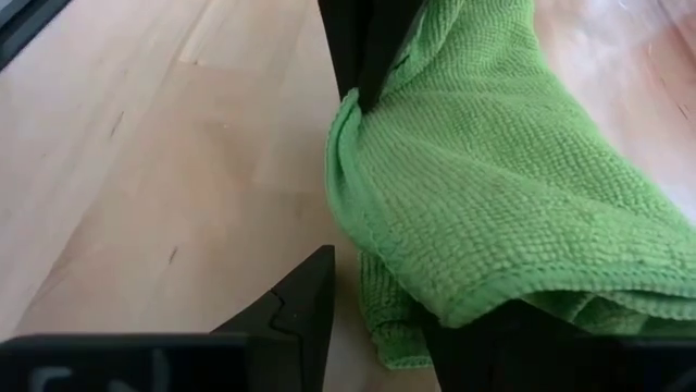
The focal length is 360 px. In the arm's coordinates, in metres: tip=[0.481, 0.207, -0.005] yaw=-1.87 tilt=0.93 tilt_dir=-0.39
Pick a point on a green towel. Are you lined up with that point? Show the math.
Green towel: pixel (494, 208)
Spot straight below the gripper: (379, 258)
Offset right in the image ≈ 0.018 m
Offset up in the image ≈ -0.004 m
Image right, in the arm's axes = (cos(yaw), sin(yaw)) = (cos(-1.87), sin(-1.87)) = (-0.295, -0.956)
Image up, in the arm's axes = (-sin(yaw), cos(yaw)) = (0.956, -0.295)
Move = offset right · image right + offset up · image up = 0.018 · (-0.295, -0.956) + (-0.004) · (0.956, -0.295) = (-0.009, -0.016) m
Target = tip + move = (0.481, 0.207) + (-0.009, -0.016) = (0.472, 0.191) m
Distance to move = √((-0.009)² + (-0.016)²) = 0.018 m
Lined up (within 0.02 m)? 0.018 < 0.02, so yes
